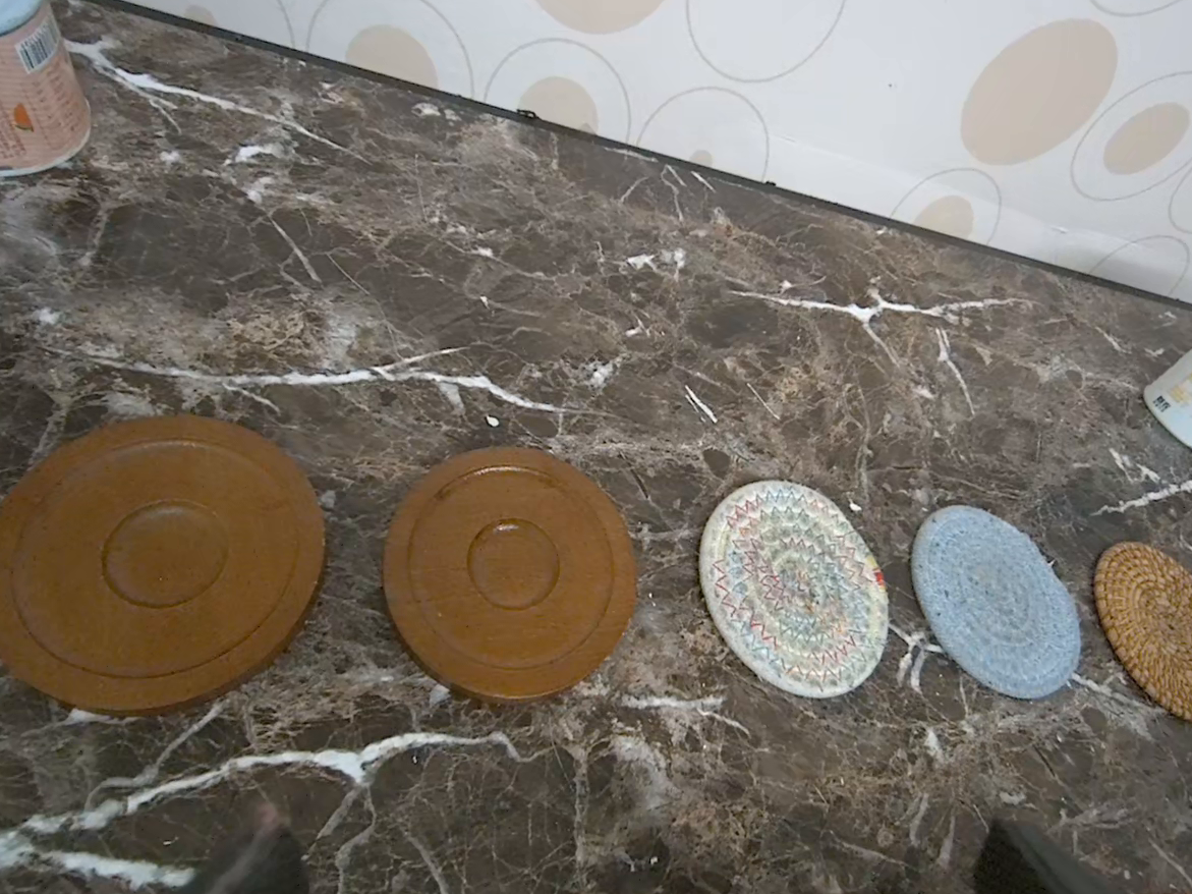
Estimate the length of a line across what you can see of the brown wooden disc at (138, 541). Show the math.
Real span ≈ 10.9 cm
Edge pixels: (88, 434), (211, 694)
Span in pixels = √((211 − 88)² + (694 − 434)²) = 288 px
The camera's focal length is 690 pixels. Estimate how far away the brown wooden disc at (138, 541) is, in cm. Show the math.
Distance = focal length × real span ÷ span in pixels = 690 × 10.9 ÷ 288 = 26.1 cm
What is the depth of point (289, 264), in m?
0.34
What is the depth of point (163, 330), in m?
0.30
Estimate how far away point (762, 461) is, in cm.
38.4
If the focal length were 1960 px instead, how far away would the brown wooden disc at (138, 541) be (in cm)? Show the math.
Distance = focal length × real span ÷ span in pixels = 1960 × 10.9 ÷ 288 = 74.2 cm
